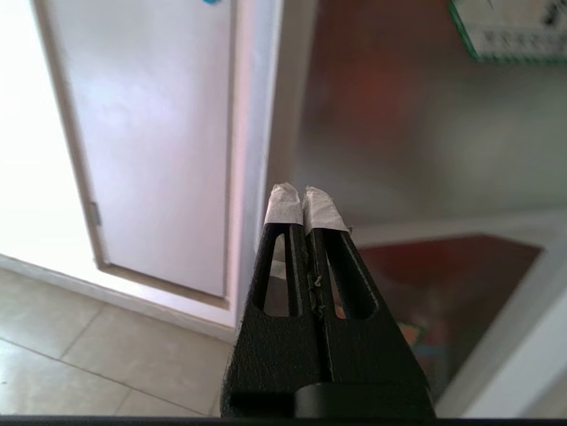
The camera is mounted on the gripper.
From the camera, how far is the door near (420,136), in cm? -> ~49.5 cm
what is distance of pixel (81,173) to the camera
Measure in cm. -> ~127.7 cm
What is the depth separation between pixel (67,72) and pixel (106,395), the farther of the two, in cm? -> ~23.0 cm
